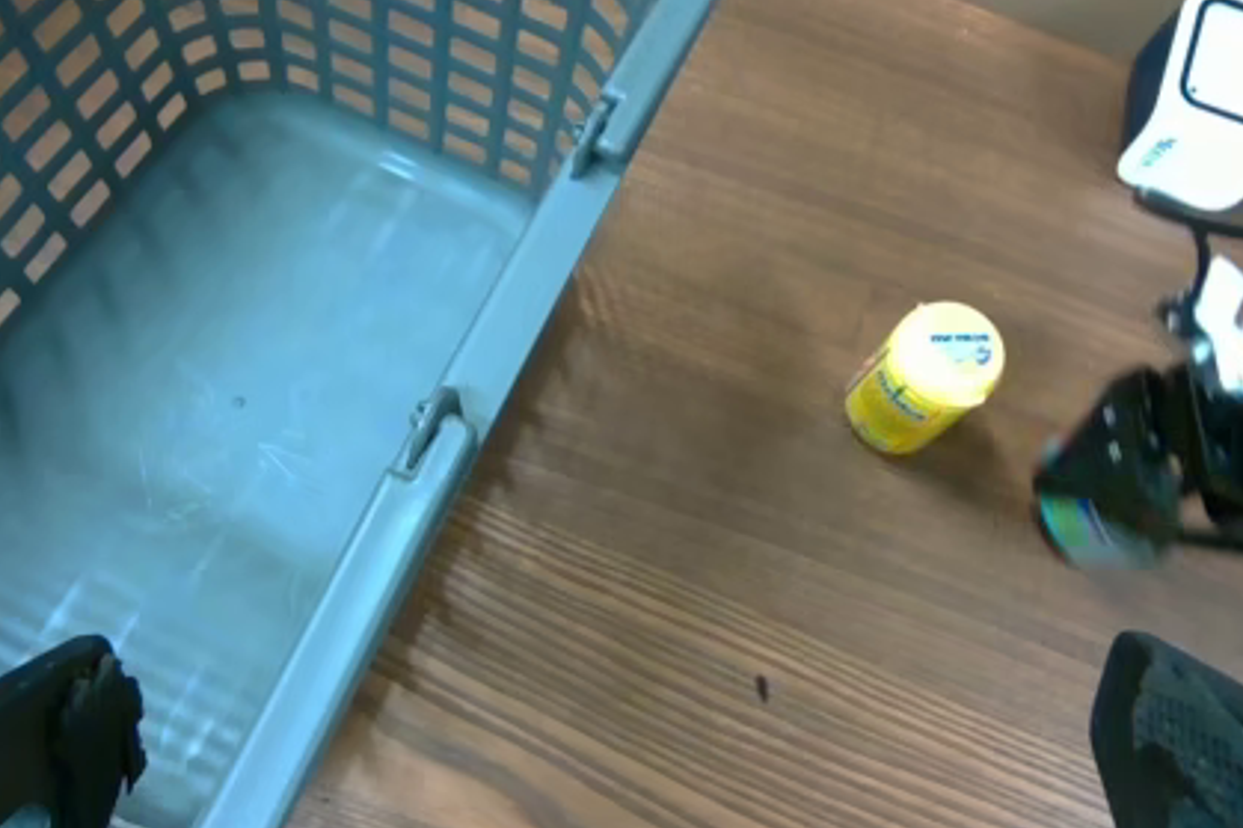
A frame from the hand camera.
> Trimming one side off the image so that the white barcode scanner stays in, which side goes, the left or right?
Left.
> Would the horizontal pixel coordinate of the centre be smaller than that of the white barcode scanner?
Yes.
